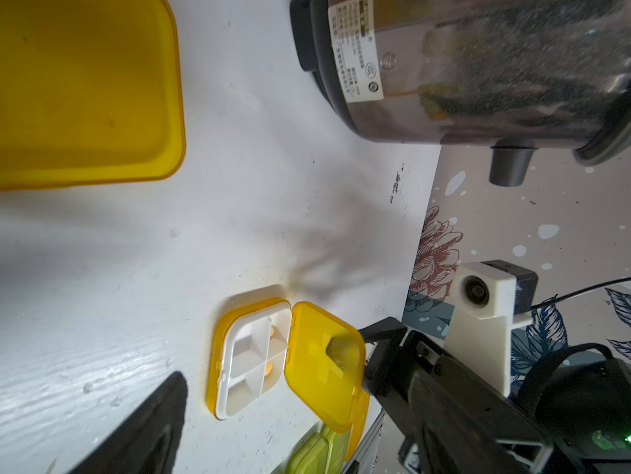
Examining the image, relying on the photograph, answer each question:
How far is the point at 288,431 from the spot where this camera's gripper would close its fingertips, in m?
0.239

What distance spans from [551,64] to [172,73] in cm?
16.2

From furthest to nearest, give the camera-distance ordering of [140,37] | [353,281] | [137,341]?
1. [353,281]
2. [137,341]
3. [140,37]

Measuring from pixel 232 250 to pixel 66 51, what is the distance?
112 millimetres

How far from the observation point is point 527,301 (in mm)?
200

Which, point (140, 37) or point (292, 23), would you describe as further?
point (292, 23)

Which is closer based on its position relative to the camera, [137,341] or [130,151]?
[130,151]

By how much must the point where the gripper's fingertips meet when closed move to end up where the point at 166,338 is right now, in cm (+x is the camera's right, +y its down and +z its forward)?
(-7.5, 0.3, 4.5)

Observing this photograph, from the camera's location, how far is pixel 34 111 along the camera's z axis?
0.264ft

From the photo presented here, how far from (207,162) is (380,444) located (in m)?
0.874

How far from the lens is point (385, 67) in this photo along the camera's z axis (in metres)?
0.148

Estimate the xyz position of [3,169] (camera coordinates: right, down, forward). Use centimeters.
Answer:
(-9.9, -2.0, 7.6)

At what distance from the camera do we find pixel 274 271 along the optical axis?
0.209 m

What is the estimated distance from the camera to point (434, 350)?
0.240 metres

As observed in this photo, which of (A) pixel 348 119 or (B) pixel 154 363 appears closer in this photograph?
(B) pixel 154 363

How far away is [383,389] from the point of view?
0.805 ft

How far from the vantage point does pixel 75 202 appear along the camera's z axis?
0.096 metres

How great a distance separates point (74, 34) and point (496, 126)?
0.655 ft

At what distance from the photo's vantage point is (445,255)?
697 millimetres

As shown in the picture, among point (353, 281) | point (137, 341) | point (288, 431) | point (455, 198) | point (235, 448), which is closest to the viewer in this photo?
point (137, 341)

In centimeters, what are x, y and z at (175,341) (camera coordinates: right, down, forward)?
(-8.0, 5.5, 14.6)

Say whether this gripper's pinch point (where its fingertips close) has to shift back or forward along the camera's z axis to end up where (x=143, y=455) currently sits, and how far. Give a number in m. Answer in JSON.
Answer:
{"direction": "back", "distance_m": 0.029}

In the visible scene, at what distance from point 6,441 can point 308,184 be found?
20.6 centimetres

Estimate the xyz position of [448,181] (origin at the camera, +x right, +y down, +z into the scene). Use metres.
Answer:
(0.340, -0.136, 0.710)

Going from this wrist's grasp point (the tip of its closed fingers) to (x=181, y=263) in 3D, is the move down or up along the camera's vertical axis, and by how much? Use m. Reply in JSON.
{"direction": "up", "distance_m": 0.035}

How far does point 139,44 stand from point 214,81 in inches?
1.51

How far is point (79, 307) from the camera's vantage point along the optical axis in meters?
0.104
